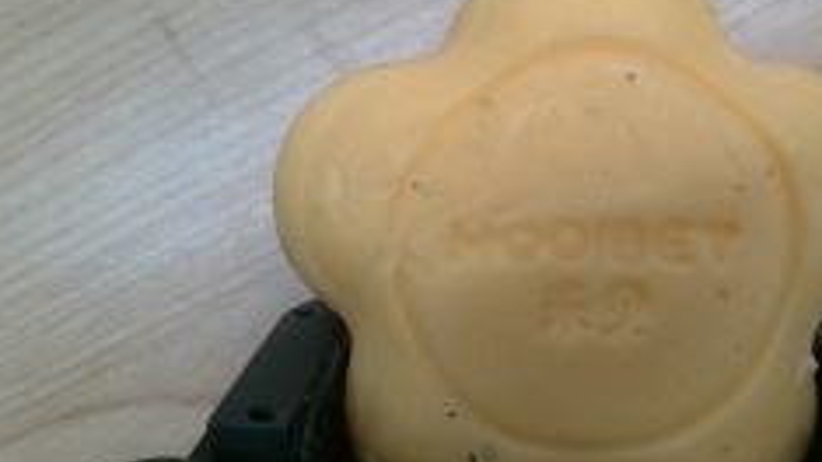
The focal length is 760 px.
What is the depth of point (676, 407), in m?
0.067
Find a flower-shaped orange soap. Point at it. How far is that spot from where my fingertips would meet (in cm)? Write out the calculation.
Where the fingertips would meet: at (554, 353), depth ≈ 11.2 cm
Flower-shaped orange soap: at (585, 197), depth ≈ 6.1 cm
Forward = object depth - fingertip depth = 6.1 - 11.2 = -5.1 cm
Right of the fingertips ≈ -0.2 cm
Down from the fingertips ≈ -1.3 cm
Distance = sqrt(forward^2 + right^2 + down^2) = sqrt((-5.1)^2 + (-0.2)^2 + (-1.3)^2) = 5.3 cm
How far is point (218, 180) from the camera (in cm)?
10.8
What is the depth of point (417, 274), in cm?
6.4
